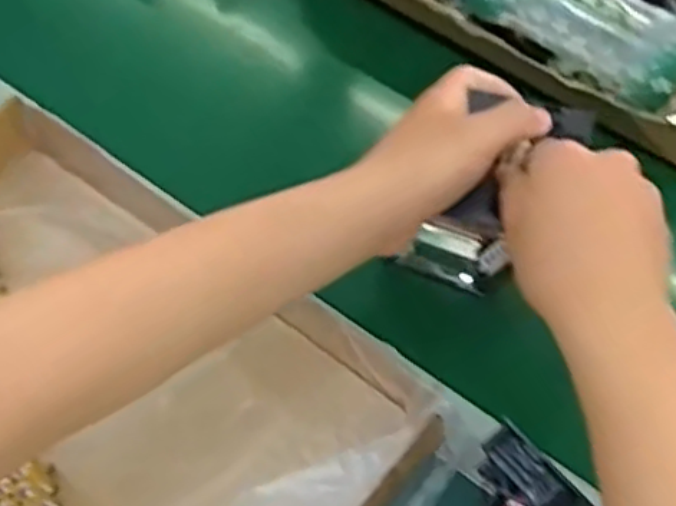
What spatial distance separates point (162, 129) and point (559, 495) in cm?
97.6

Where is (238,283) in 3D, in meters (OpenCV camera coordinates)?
(-0.051, 0.017, 0.439)

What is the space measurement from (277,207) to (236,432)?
16.7cm

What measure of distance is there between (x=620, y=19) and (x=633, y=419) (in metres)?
0.34

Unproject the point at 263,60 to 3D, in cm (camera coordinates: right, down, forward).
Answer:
(-10.2, -25.7, 120.1)

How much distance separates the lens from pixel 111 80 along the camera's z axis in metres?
1.26

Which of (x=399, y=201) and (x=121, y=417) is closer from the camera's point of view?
(x=399, y=201)

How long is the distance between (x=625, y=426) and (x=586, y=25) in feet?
1.10

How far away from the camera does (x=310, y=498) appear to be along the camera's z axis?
0.52m

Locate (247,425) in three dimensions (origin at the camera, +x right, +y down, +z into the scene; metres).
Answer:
(-0.058, 0.112, 0.542)

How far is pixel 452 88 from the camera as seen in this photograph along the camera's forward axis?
0.52m

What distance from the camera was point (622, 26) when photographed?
0.63 meters

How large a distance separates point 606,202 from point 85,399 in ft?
0.90

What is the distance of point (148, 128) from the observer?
4.242 feet

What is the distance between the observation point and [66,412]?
405mm

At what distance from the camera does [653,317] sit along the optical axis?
408 millimetres

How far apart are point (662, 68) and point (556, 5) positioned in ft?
0.29

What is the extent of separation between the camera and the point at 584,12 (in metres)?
0.63

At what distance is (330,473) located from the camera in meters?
0.53
